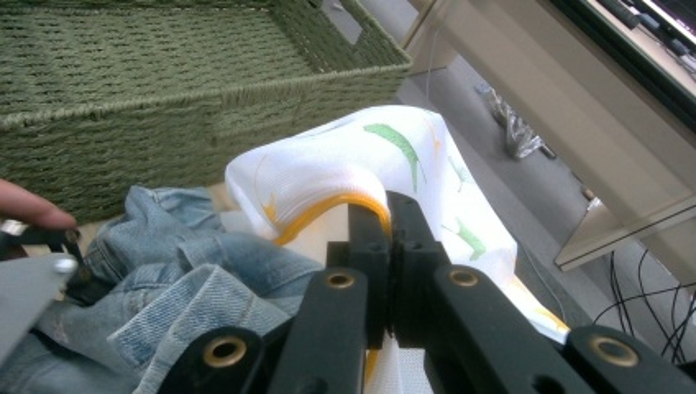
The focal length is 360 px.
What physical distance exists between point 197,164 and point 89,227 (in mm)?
96

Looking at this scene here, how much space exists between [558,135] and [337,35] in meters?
1.232

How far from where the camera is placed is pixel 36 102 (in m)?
0.317

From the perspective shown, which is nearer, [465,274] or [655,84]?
[465,274]

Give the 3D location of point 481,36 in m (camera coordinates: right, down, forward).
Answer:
(0.540, -0.646, 1.427)

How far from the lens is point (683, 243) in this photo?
121.1cm

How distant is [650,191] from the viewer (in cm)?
122.6

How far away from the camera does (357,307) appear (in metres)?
0.062

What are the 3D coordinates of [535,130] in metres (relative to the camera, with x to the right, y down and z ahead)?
(0.760, -0.271, 1.433)

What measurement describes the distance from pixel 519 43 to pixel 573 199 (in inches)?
39.89

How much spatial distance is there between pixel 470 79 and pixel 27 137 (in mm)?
2278

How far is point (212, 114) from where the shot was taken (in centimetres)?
26.9

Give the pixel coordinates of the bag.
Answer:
[361,174]

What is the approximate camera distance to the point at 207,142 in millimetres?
291

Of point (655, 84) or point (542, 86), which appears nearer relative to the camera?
point (655, 84)

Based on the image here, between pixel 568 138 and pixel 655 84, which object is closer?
pixel 655 84

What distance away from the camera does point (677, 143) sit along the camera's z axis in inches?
44.62

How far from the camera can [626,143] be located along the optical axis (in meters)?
1.231
